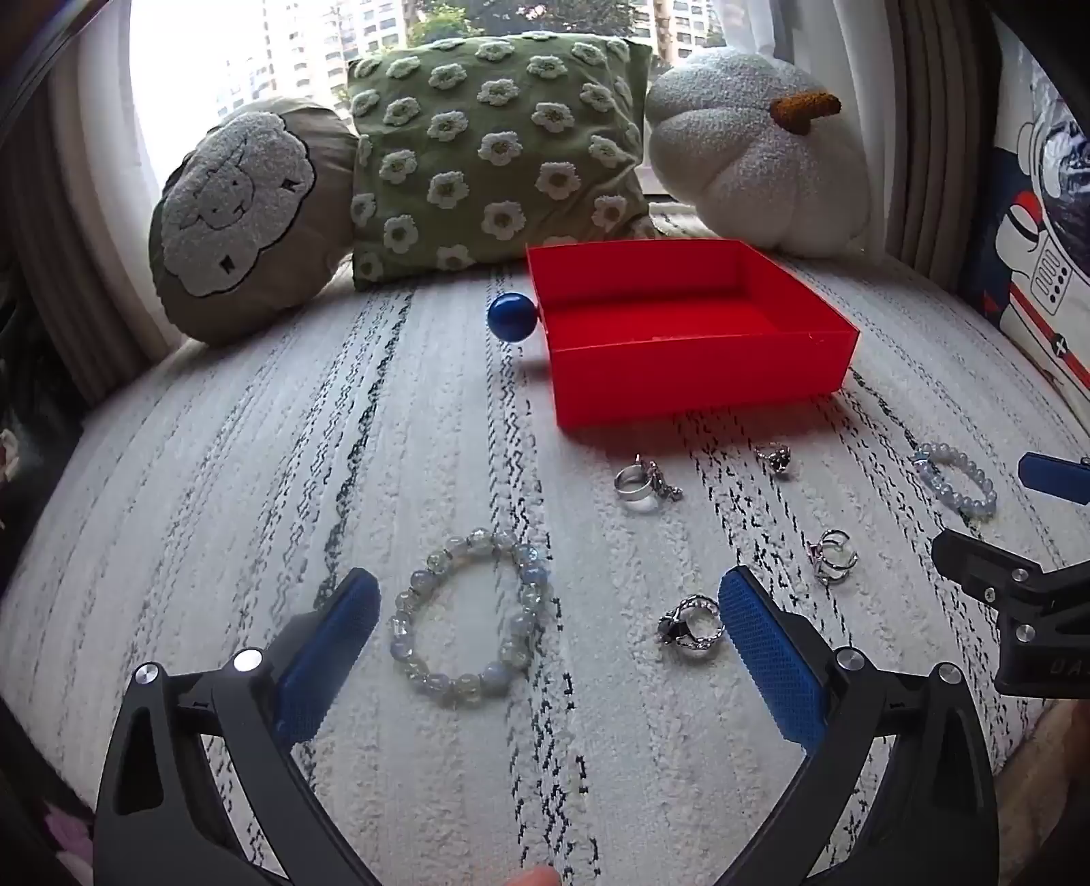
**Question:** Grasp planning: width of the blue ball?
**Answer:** Just about 3.3 cm.

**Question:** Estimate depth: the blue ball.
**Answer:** The blue ball sits about 26.1 cm away.

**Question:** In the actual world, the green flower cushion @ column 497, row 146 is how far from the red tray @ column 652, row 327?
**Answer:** Estimated: 26.8 cm.

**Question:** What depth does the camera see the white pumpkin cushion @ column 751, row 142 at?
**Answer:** That's 34.8 cm.

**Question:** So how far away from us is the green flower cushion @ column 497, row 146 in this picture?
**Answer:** It's roughly 35.5 cm from the lens.

